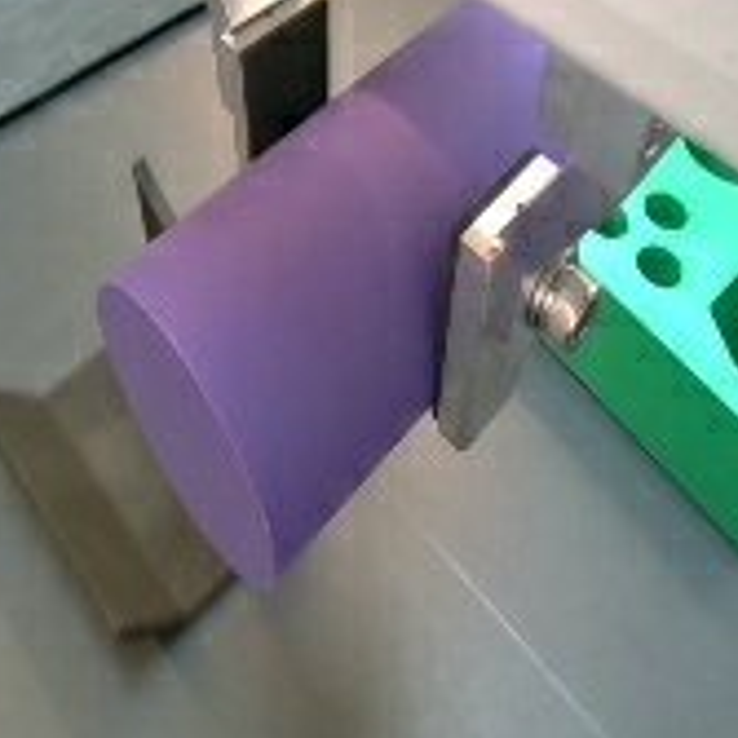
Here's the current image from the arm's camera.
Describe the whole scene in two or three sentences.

A purple cylinder lies at an angle between metal gripper parts, with its flat end towards the lower left. A bright green block with holes in it is at the right edge, and a dull brownish-grey bent piece is at the lower left. The surface below is grey with a thin pale line on it.

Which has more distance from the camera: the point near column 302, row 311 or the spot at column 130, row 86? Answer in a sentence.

Of the spot at column 130, row 86 and the point near column 302, row 311, the one sitting further away is the spot at column 130, row 86.

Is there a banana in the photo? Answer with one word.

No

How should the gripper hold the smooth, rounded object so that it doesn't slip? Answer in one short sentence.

Close the jaws evenly on opposite sides of its curved surface, using firm but gentle pressure.

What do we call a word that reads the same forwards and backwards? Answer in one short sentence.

It is called a palindrome.

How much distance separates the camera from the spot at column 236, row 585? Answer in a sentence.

The estimated depth of the spot at column 236, row 585 from the camera is 29.6 cm.

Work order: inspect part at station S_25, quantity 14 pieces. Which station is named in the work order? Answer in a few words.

Station S_25

